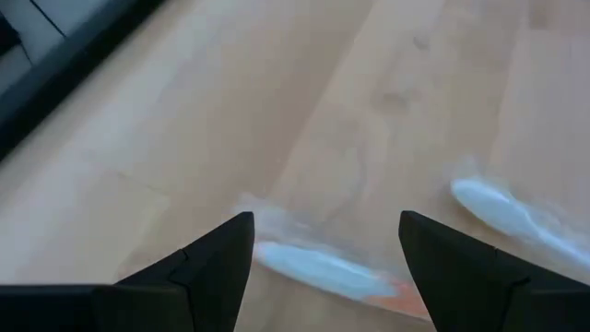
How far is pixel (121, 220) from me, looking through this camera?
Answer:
6.2 inches.
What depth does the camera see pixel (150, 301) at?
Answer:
1.8 inches.
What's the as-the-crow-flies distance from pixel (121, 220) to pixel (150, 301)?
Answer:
5.1 inches.
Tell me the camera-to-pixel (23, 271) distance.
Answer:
5.9 inches.
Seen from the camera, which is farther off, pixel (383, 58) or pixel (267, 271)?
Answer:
Pixel (383, 58).
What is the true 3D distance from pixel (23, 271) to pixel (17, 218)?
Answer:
1.3 inches.
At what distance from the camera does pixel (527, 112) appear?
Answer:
6.2 inches.
